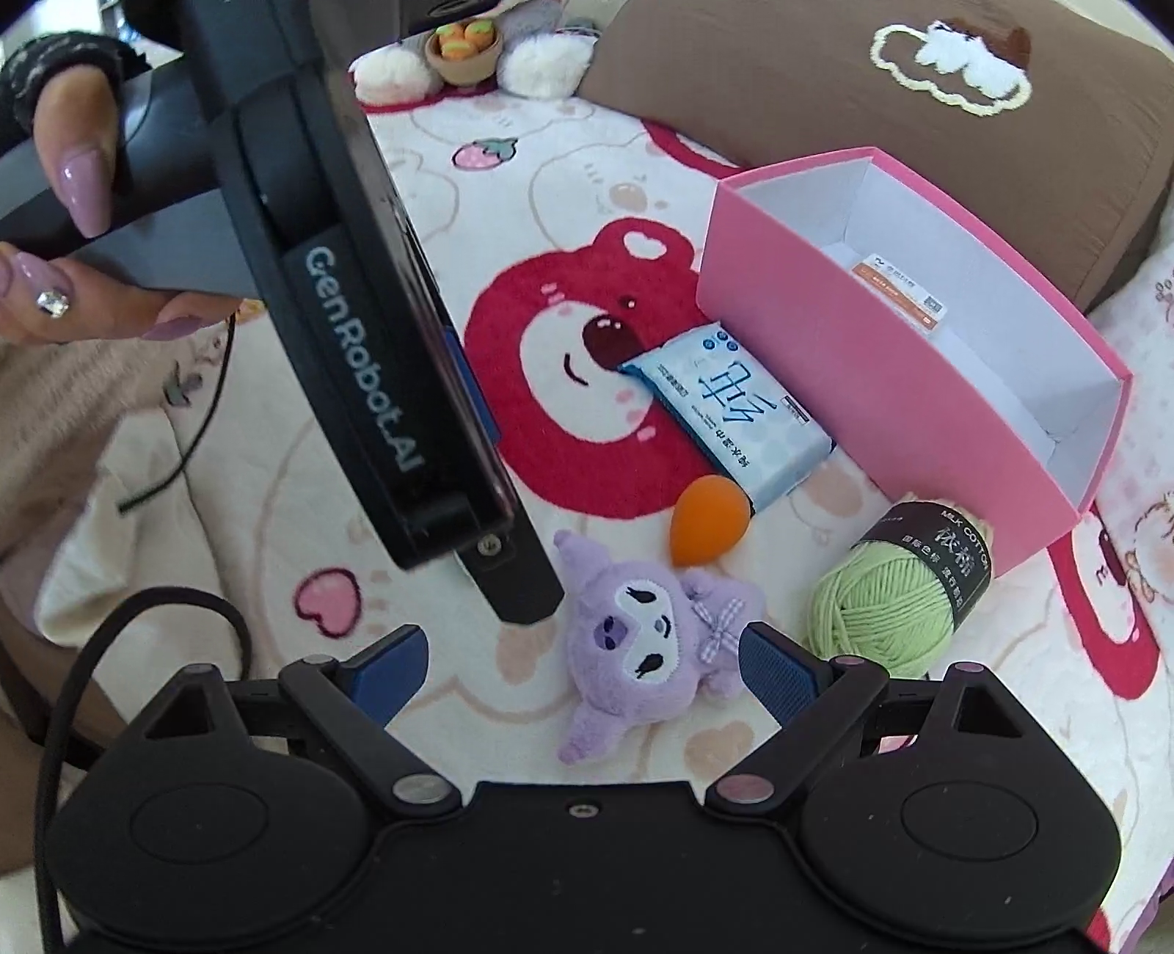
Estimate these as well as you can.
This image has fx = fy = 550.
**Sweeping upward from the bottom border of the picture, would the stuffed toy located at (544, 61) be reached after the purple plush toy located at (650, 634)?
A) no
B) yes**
B)

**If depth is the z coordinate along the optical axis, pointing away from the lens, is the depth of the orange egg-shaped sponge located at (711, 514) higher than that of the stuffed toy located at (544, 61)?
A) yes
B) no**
B)

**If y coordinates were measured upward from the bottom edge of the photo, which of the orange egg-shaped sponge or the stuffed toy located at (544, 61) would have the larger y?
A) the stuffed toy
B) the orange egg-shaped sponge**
A)

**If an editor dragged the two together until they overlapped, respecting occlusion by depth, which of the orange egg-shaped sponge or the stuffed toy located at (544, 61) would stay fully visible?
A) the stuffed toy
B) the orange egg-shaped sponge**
B)

